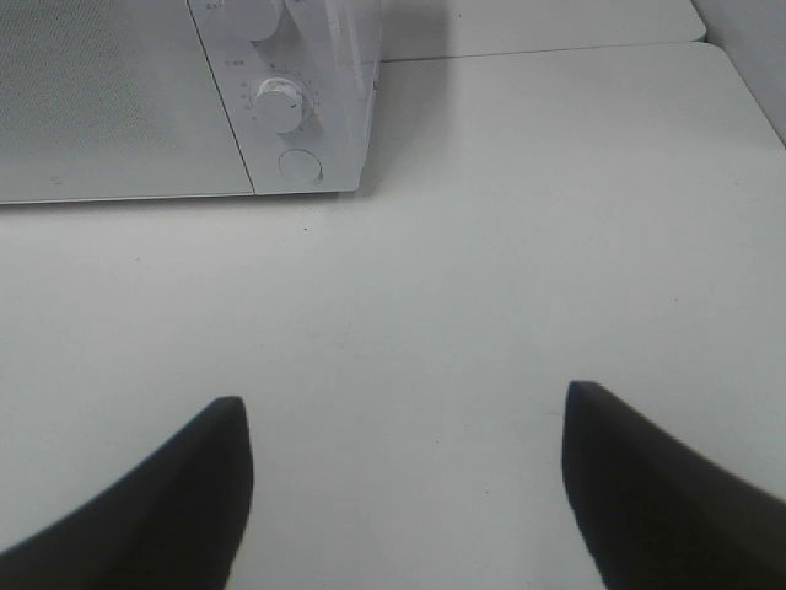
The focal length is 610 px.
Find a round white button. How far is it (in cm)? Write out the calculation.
Position in the image: (299, 166)
Opposite edges: (279, 166), (321, 166)
Span in pixels = 321 - 279 = 42 px
Physical span ≈ 3.4 cm
Distance from the camera = focal length × physical span / span in pixels = 610 × 3.4 / 42 = 49.4 cm
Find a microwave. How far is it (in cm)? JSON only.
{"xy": [135, 98], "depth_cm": 46.4}
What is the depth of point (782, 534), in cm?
7.0
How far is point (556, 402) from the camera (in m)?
0.400
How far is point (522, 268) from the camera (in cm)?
48.0
